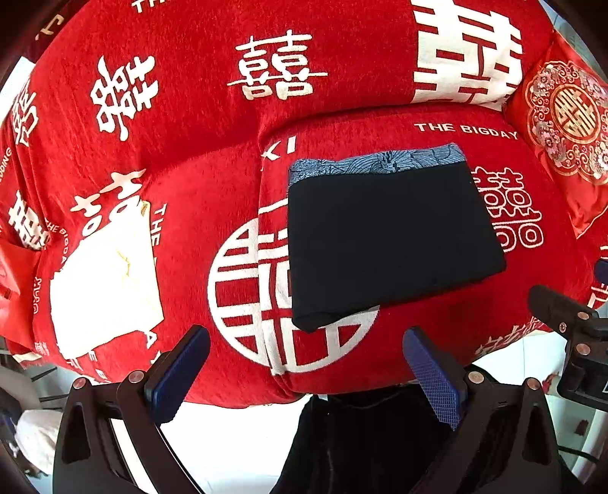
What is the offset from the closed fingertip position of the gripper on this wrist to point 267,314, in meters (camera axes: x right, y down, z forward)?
(-0.057, 0.049, 0.216)

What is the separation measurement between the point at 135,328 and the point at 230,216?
0.291 meters

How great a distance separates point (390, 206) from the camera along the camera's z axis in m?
0.266

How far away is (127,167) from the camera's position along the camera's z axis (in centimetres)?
42.4

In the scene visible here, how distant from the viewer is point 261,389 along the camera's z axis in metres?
0.333

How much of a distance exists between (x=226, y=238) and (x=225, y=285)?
0.083 metres

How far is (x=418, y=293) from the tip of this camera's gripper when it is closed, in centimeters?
16.5

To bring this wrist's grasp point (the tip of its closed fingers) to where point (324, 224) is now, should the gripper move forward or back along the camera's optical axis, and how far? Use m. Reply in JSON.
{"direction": "forward", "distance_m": 0.136}

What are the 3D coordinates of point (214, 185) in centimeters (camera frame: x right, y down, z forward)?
(-18.6, -15.0, 43.8)

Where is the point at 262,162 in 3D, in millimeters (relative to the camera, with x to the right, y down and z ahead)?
(-92, -204, 466)

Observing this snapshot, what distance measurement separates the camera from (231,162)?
0.460 metres

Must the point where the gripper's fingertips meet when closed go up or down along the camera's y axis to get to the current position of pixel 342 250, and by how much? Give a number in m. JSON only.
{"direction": "up", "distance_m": 0.044}

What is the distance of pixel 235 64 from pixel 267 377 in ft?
1.821

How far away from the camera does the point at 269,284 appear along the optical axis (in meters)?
0.358

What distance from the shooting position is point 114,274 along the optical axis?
400mm

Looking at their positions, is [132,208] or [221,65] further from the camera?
[132,208]

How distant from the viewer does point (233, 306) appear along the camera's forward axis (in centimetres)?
35.3

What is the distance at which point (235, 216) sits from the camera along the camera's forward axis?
0.409 metres

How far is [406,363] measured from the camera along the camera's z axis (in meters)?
0.297

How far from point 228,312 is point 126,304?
0.803 feet

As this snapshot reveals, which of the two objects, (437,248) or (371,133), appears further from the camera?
(371,133)

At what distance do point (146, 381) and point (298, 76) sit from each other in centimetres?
46.4

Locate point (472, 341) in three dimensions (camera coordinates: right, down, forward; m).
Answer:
(0.256, 0.126, 0.279)

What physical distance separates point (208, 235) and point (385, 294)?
1.025 ft

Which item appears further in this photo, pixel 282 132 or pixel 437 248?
pixel 282 132
